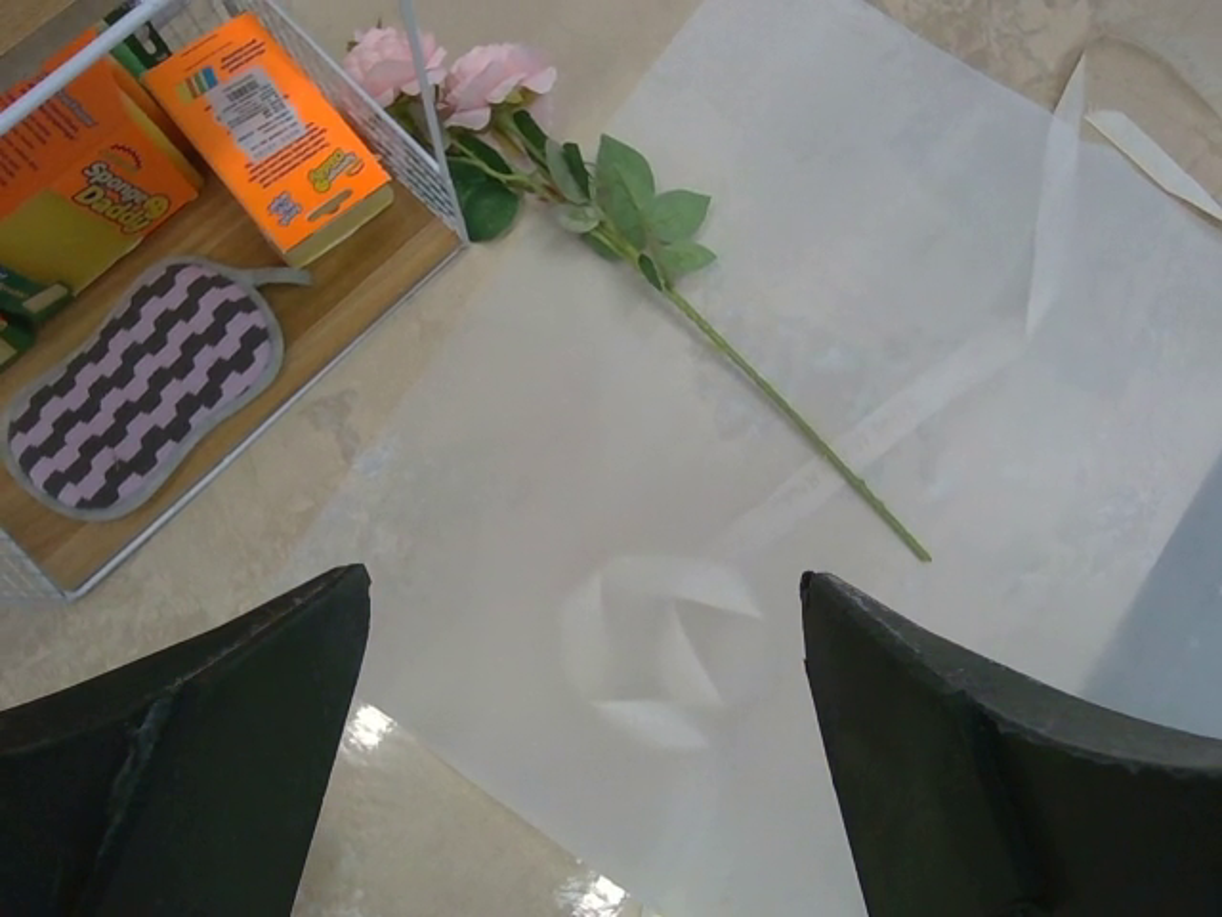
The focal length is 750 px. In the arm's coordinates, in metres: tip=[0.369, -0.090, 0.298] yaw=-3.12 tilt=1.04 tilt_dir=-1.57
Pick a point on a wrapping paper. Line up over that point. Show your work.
Wrapping paper: pixel (583, 516)
Spot straight below the gripper: (579, 606)
Gap right in the image ~ 0.001 m
Gap up in the image ~ 0.051 m
Image right, in the arm's axes = (cos(yaw), sin(yaw)) = (cos(-3.12), sin(-3.12)) = (-1.000, -0.022)
Image up, in the arm's axes = (-sin(yaw), cos(yaw)) = (0.022, -1.000)
Move = gap right * image right + gap up * image up = 0.001 * (-1.000, -0.022) + 0.051 * (0.022, -1.000) = (0.000, -0.051) m
Target = tip + move = (0.369, -0.090) + (0.000, -0.051) = (0.369, -0.141) m
Distance to move = sqrt(0.000**2 + (-0.051)**2) = 0.051 m
Lined up to begin with (within 0.02 m)? 0.051 >= 0.02, so no
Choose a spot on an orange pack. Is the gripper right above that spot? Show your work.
Orange pack: pixel (243, 104)
Spot straight below the gripper: (579, 606)
Gap right in the image ~ -0.185 m
Gap up in the image ~ 0.262 m
Image right, in the arm's axes = (cos(yaw), sin(yaw)) = (cos(-3.12), sin(-3.12)) = (-1.000, -0.022)
Image up, in the arm's axes = (-sin(yaw), cos(yaw)) = (0.022, -1.000)
Move = gap right * image right + gap up * image up = -0.185 * (-1.000, -0.022) + 0.262 * (0.022, -1.000) = (0.191, -0.258) m
Target = tip + move = (0.369, -0.090) + (0.191, -0.258) = (0.560, -0.348) m
Distance to move = sqrt(0.191**2 + (-0.258)**2) = 0.321 m
Lined up (within 0.02 m)? 0.321 >= 0.02, so no
